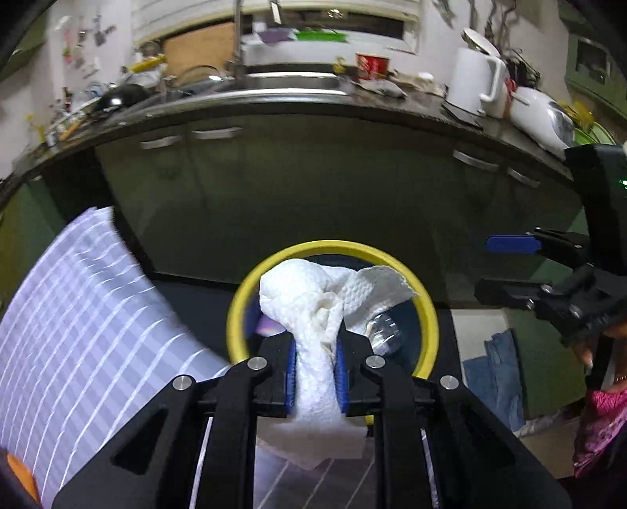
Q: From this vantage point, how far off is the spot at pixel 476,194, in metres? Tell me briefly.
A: 0.536 metres from the camera.
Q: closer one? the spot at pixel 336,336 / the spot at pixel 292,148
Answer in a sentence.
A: The spot at pixel 336,336 is closest.
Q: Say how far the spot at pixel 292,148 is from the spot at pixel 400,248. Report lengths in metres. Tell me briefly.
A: approx 0.447 metres
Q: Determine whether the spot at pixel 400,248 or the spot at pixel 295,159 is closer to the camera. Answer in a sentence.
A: The spot at pixel 295,159 is closer to the camera.
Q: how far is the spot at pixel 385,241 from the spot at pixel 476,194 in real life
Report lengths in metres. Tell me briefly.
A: Somewhere around 0.315 metres.
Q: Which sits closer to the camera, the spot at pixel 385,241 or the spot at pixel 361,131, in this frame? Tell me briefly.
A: Looks like the spot at pixel 361,131.
